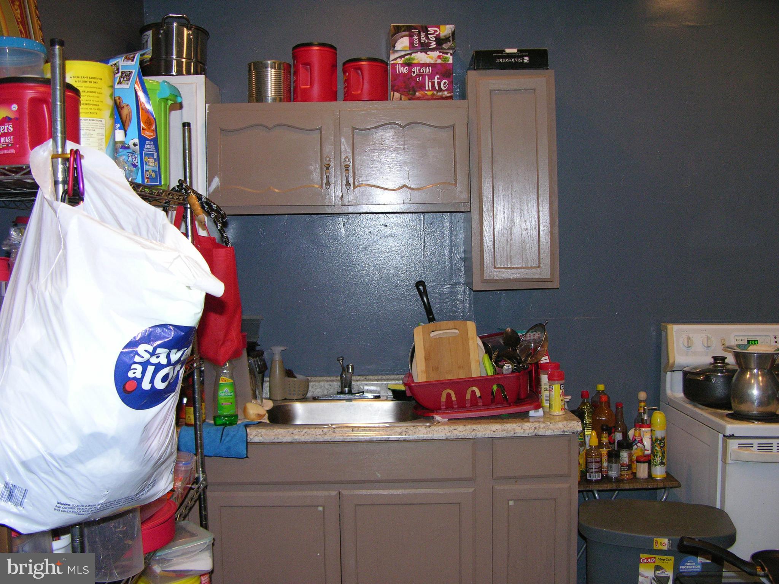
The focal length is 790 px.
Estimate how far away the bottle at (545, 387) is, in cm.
262.0
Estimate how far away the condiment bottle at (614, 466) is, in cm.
270.3
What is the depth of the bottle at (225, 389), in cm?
249.9
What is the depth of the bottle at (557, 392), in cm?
260.2
